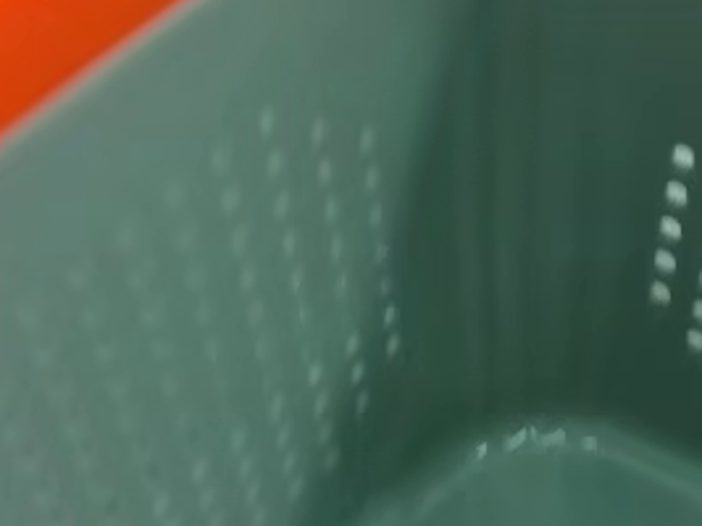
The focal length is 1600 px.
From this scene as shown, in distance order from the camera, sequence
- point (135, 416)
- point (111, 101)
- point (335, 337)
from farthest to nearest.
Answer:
point (335, 337), point (135, 416), point (111, 101)

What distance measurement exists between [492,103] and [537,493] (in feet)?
0.354

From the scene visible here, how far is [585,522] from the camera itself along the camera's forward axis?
0.362 m

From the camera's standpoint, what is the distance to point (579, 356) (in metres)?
0.358

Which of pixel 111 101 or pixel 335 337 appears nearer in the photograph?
pixel 111 101

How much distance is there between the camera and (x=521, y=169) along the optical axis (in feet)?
1.032

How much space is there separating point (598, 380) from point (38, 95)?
0.180 m

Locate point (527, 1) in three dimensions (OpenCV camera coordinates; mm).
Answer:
(31, -45, 282)

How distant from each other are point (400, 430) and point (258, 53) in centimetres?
12.9

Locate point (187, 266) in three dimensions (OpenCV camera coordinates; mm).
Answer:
(-27, 1, 265)

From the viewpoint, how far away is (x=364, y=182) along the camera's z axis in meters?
0.293

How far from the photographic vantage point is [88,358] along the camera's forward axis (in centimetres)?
25.9

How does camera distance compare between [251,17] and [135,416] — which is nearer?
[251,17]

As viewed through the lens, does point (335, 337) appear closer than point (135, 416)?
No

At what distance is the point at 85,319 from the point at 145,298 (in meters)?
0.013

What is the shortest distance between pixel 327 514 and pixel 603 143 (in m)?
0.107

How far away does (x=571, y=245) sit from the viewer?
33.0 cm

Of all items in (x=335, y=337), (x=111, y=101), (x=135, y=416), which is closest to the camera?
(x=111, y=101)

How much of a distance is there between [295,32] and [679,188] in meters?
0.092

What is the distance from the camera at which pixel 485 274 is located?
0.336m

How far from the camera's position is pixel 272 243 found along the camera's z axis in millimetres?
281

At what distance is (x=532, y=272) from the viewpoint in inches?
13.29

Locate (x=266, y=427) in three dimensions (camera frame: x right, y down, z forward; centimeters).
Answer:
(-1.7, 3.3, 31.5)
